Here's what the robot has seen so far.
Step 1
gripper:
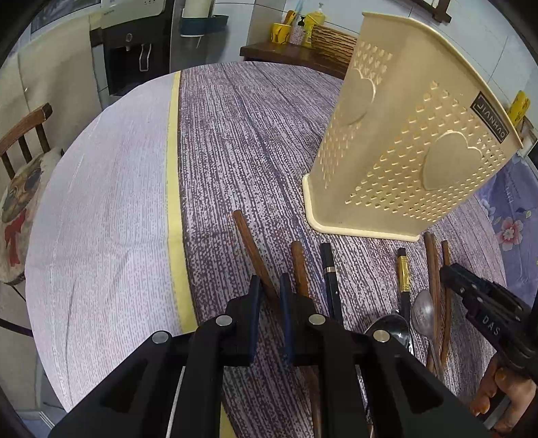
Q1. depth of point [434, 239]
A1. roughly 18.9 cm

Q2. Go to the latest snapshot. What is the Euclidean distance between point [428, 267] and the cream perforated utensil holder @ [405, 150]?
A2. roughly 14.8 cm

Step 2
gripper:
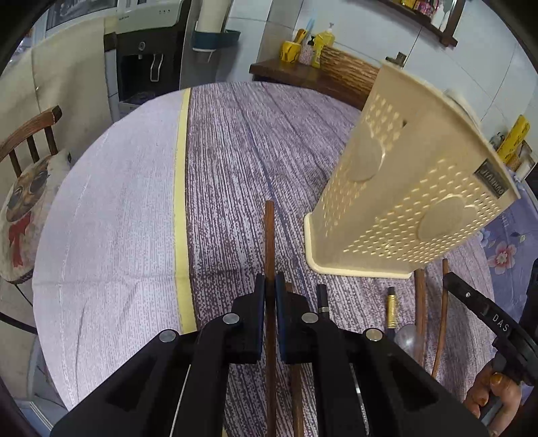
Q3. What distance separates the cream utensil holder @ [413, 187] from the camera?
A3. roughly 8.2 cm

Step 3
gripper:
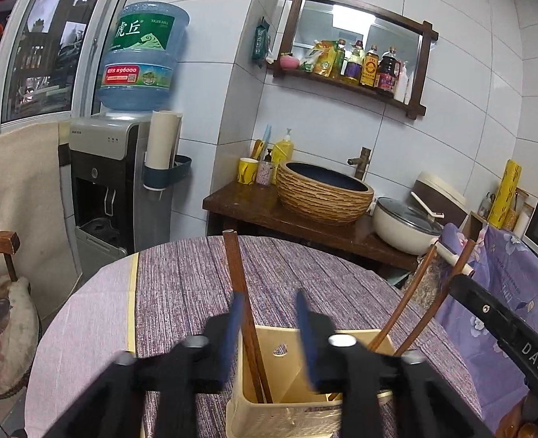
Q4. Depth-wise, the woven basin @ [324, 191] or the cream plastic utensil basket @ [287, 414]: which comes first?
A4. the cream plastic utensil basket

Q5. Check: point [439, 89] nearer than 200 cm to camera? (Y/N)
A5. Y

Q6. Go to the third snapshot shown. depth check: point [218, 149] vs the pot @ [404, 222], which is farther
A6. point [218, 149]

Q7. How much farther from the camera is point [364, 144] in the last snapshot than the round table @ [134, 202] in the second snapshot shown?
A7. 89.2 cm

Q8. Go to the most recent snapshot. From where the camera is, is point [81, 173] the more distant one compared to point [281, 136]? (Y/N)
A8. N

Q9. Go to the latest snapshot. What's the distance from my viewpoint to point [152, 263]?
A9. roughly 43.6 cm

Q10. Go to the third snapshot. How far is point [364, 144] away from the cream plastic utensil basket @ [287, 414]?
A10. roughly 114.3 cm

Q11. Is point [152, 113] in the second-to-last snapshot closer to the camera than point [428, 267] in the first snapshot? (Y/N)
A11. N

